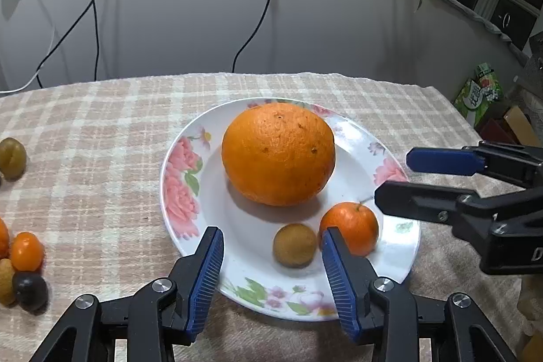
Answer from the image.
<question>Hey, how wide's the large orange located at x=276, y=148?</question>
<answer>about 7.1 centimeters</answer>
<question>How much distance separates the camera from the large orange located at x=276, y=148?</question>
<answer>about 15.2 centimeters</answer>
